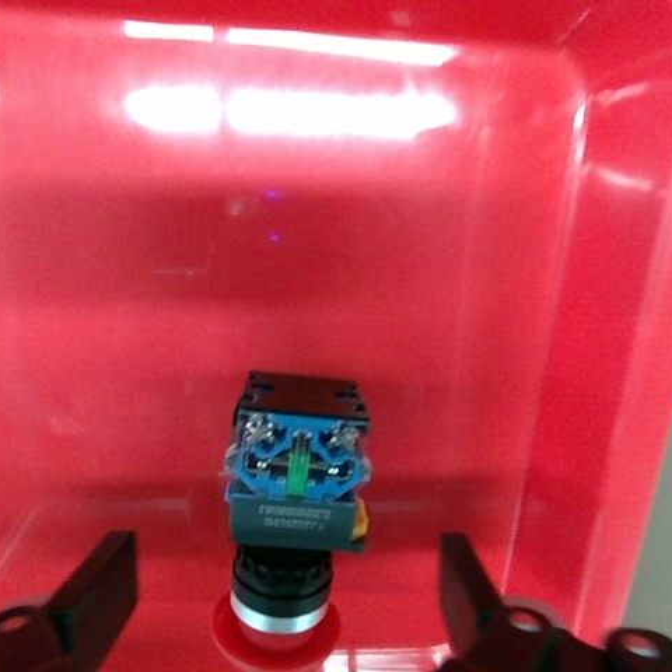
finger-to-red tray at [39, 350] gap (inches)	3.6
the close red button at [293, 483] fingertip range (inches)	1.6
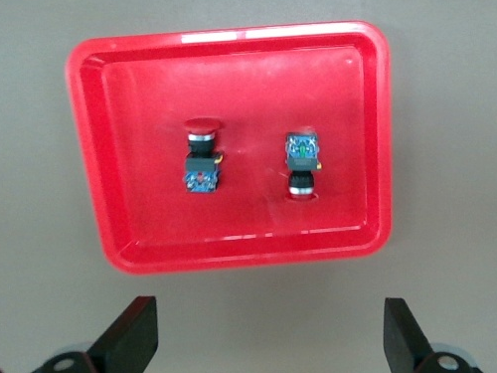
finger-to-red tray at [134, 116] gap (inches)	13.1
